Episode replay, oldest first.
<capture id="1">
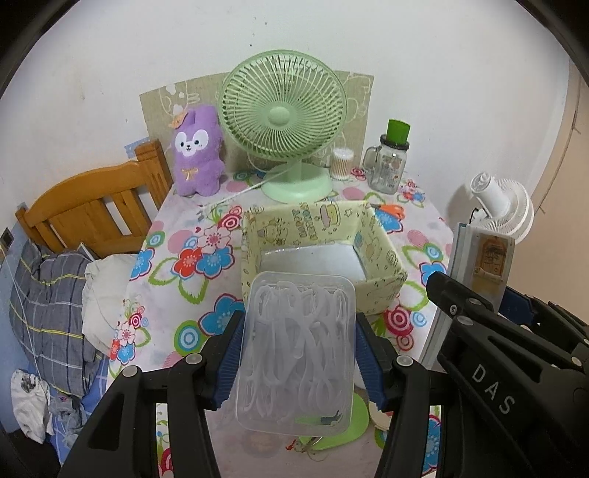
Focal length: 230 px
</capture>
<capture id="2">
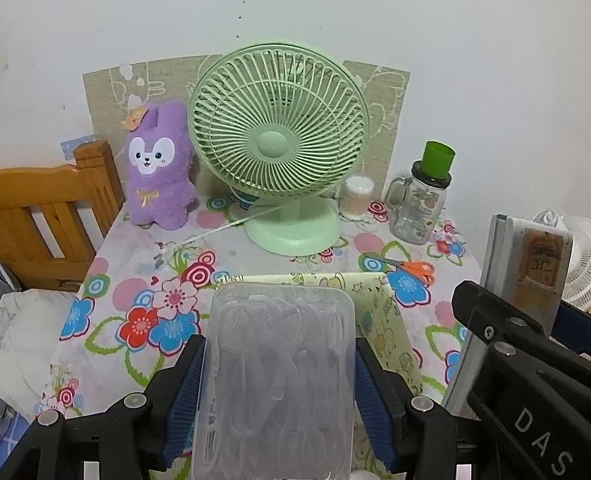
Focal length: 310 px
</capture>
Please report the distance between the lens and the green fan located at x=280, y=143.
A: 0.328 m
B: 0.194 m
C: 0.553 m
A: 0.328 m

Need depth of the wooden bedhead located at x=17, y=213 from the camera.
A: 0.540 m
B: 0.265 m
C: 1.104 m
A: 0.540 m

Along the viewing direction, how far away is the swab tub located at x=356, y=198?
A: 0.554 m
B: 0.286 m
A: 0.554 m

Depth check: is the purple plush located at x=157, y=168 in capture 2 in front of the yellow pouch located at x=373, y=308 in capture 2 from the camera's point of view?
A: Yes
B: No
B: No

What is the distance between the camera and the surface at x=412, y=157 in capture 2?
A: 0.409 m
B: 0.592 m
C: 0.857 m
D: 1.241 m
B: 0.592 m

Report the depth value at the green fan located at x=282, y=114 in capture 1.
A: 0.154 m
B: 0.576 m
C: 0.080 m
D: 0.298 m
D: 0.298 m

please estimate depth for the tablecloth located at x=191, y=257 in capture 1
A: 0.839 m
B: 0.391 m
B: 0.391 m

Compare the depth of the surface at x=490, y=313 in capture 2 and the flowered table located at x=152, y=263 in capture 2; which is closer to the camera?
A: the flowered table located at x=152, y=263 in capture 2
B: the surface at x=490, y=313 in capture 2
B: the surface at x=490, y=313 in capture 2

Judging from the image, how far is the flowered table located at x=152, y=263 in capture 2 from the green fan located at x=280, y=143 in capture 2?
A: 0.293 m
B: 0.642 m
A: 0.293 m

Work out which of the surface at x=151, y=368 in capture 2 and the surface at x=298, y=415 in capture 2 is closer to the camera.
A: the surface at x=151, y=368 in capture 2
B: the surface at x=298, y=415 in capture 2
B: the surface at x=298, y=415 in capture 2

